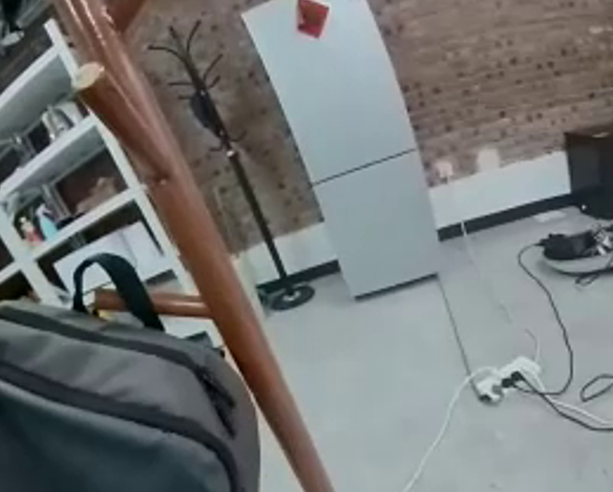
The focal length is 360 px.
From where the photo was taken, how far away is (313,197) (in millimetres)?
2323

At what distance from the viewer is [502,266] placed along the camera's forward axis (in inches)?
70.65

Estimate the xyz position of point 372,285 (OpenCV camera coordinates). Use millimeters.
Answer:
(344, 194, 1880)

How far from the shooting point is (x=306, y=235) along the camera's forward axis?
2378mm

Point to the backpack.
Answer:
[74, 431]

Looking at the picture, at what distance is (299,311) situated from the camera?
2.06 metres

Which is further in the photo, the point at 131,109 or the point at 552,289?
the point at 552,289

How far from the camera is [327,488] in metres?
0.32

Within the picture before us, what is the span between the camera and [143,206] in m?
1.71

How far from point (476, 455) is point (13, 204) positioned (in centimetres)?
266.1

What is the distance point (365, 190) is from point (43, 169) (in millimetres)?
1720

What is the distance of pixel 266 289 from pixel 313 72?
1.42 metres

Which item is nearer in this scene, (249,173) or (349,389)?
(349,389)

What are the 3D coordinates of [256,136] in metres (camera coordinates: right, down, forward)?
(-0.284, -0.671, 2.218)

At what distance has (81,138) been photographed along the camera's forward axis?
5.458ft

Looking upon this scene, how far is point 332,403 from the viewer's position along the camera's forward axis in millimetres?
1219

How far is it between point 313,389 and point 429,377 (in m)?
0.44
